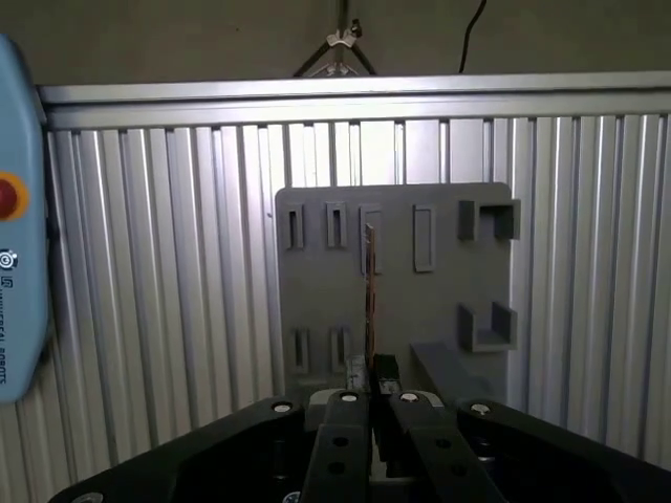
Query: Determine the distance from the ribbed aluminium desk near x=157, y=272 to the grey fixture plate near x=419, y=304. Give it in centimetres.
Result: 23.6 cm
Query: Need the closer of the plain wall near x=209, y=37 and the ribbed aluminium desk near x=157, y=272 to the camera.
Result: The ribbed aluminium desk
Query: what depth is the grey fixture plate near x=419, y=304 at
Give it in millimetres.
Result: 373 mm
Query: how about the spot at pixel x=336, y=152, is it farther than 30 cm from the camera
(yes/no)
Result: Yes
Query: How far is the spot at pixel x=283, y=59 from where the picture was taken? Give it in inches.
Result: 40.4 in
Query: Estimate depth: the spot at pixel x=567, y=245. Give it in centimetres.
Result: 37.9 cm
